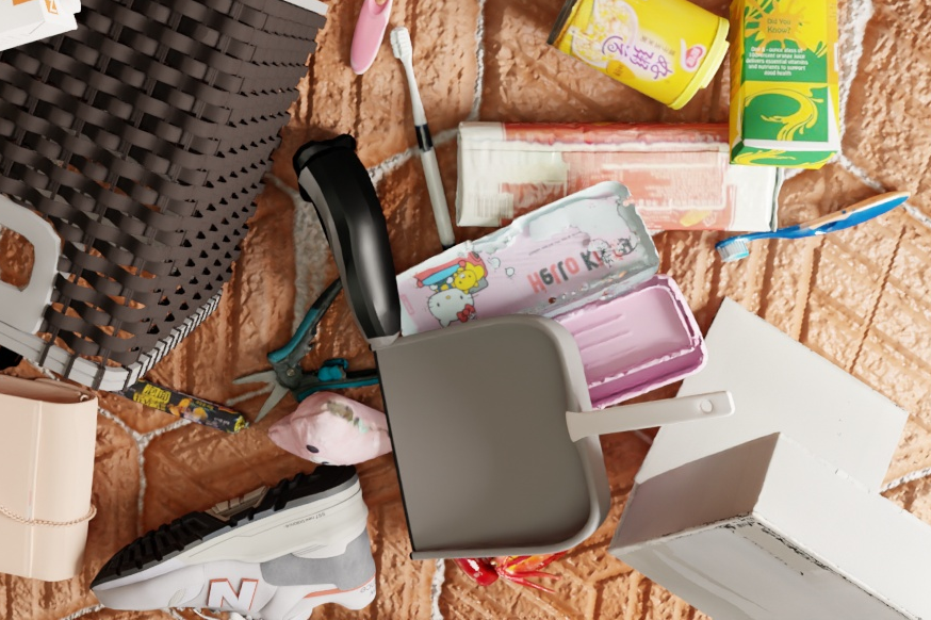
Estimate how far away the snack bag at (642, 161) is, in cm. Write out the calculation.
Opposite edges: (458, 177), (780, 179)
True size across the view ≈ 23.0 cm
Apparent size = √((780 − 458)² + (179 − 177)²) = 322 px
Focal length ≈ 980 px
Distance = focal length × true size / apparent size = 980 × 23.0 / 322 = 70.0 cm
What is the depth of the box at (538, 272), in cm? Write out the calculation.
Opposite edges: (402, 335), (644, 225)
True size across the view ≈ 19.4 cm
Apparent size = √((644 − 402)² + (335 − 225)²) = 266 px
Distance = focal length × true size / apparent size = 980 × 19.4 / 266 = 71.5 cm
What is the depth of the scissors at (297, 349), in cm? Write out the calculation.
Opposite edges: (255, 421), (377, 374)
True size across the view ≈ 10.3 cm
Apparent size = √((377 − 255)² + (421 − 374)²) = 131 px
Distance = focal length × true size / apparent size = 980 × 10.3 / 131 = 77.1 cm
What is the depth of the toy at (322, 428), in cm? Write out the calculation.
Opposite edges: (288, 414), (389, 452)
True size across the view ≈ 8.4 cm
Apparent size = √((389 − 288)² + (452 − 414)²) = 108 px
Distance = focal length × true size / apparent size = 980 × 8.4 / 108 = 76.2 cm
